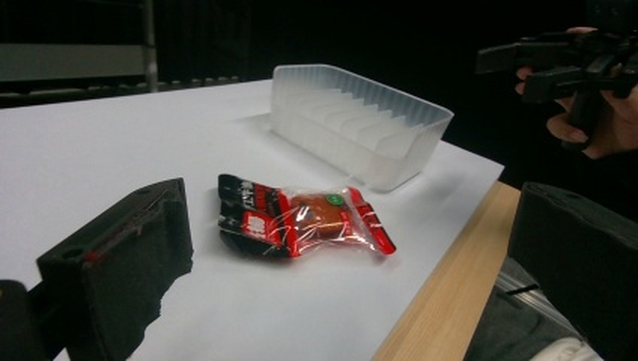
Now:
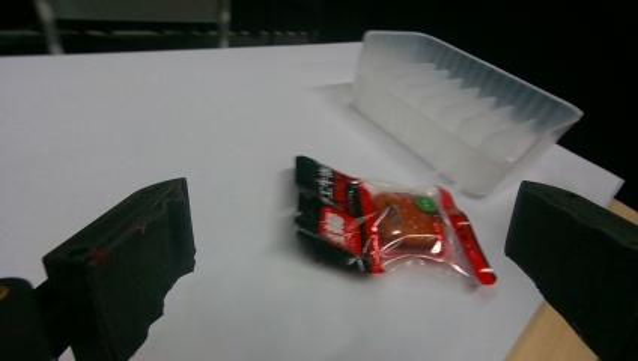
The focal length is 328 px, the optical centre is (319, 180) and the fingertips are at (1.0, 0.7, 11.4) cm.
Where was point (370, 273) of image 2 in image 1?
[289, 258]
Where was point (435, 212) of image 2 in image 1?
[343, 205]
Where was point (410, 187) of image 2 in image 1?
[323, 189]
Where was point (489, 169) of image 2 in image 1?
[390, 167]
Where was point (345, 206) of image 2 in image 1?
[266, 211]
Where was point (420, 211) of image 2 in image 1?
[330, 205]
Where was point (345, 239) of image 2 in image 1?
[266, 235]
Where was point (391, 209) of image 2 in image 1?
[305, 207]
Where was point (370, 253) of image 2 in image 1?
[289, 243]
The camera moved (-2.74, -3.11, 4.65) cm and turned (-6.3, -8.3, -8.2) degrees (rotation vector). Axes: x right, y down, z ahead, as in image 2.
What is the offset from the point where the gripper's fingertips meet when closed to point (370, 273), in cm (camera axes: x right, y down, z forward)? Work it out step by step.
In image 1: (289, 258)
Lens distortion: small
Without the rotation = (289, 258) rotated by (6.3, 8.3, 8.2) degrees = (329, 219)
Shift in y = 219 - 273 = -54 px
Pixels from centre = 219 - 180 = 39 px
Depth = (focal length × move down - pixels from centre × move ahead) / shift = (328 × (-3.11) - 39 × 4.65) / (-54) = (-1020.08 - 181.35) / (-54) = -1201.43 / (-54) = 22.2 cm
Right of the camera = (x - centre x) × depth / focal length = (370 - 319) × 22.2 / 328 = 3.5 cm
Down from the camera = (y - centre y) × depth / focal length = (273 - 180) × 22.2 / 328 = 6.3 cm
From the fingertips = (right, down, depth) - fingertips = (3.5, 6.3, 22.2) - (1.0, 0.7, 11.4) = (2.5, 5.6, 10.8) cm
Between the fingers? no
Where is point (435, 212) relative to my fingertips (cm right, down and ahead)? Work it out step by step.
In image 1: (343, 205)
Lens distortion: small
Without the rotation = (343, 205) rotated by (6.3, 8.3, 8.2) degrees = (390, 176)
Shift in x = 390 - 435 = -45 px
Pixels from centre = 390 - 319 = 71 px
Depth = (focal length × move right - pixels from centre × move ahead) / shift = (328 × (-2.74) - 71 × 4.65) / (-45) = (-898.72 - 330.15) / (-45) = -1228.87 / (-45) = 27.3 cm
Right of the camera = (x - centre x) × depth / focal length = (435 - 319) × 27.3 / 328 = 9.7 cm
Down from the camera = (y - centre y) × depth / focal length = (212 - 180) × 27.3 / 328 = 2.7 cm
From the fingertips = (right, down, depth) - fingertips = (9.7, 2.7, 27.3) - (1.0, 0.7, 11.4) = (8.7, 2.0, 15.9) cm
Between the fingers? no
